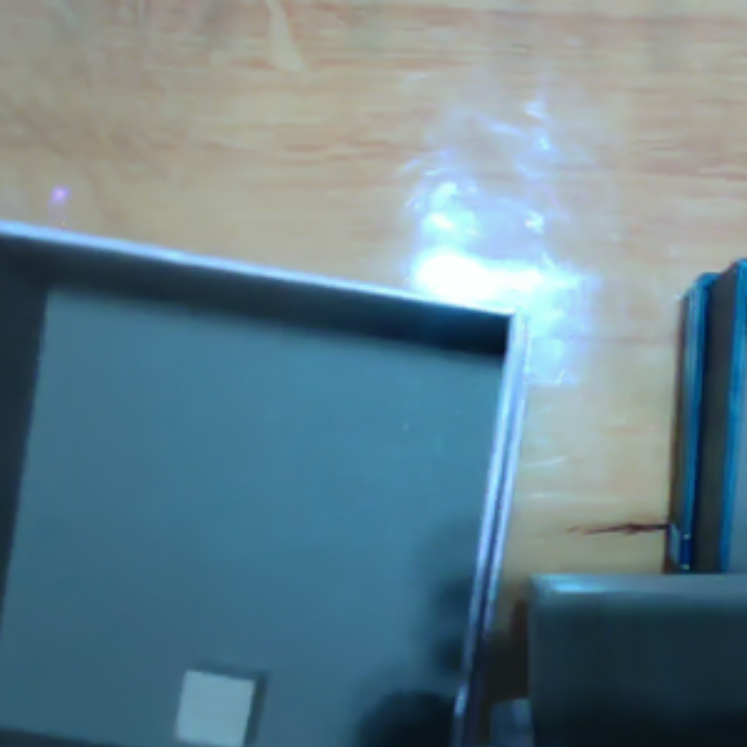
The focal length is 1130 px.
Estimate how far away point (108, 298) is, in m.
0.342
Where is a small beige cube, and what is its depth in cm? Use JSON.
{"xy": [218, 695], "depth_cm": 32.3}
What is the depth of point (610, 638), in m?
0.168
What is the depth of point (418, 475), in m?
0.347
